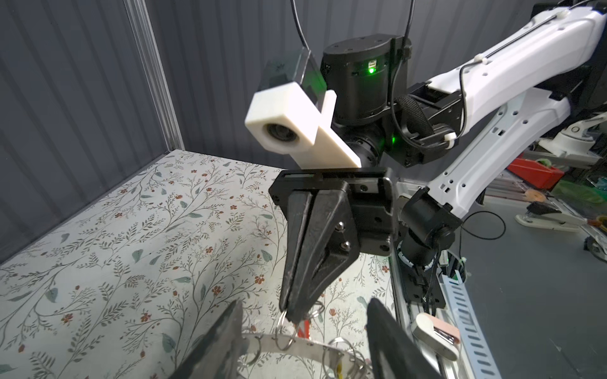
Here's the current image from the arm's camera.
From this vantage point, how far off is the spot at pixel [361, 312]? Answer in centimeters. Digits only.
36.6
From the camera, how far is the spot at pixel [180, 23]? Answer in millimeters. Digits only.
575
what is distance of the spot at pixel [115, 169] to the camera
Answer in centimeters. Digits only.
59.5
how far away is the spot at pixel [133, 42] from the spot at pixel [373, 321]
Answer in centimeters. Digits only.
82.8
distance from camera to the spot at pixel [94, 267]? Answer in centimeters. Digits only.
39.2
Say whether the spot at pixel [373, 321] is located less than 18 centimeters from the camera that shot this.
Yes
